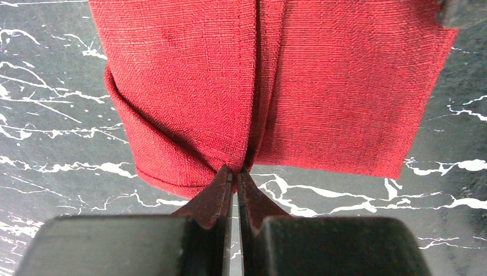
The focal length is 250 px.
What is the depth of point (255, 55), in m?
0.12
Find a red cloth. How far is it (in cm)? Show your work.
Position in the image: (288, 83)
Opposite edges: (112, 98), (427, 98)
Size in pixels = 427 - 112 = 315 px
Physical size ≈ 16.3 cm
Distance = focal length · physical size / size in pixels = 250 · 16.3 / 315 = 12.9 cm
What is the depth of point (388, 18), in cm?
10.3
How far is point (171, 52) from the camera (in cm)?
12.1
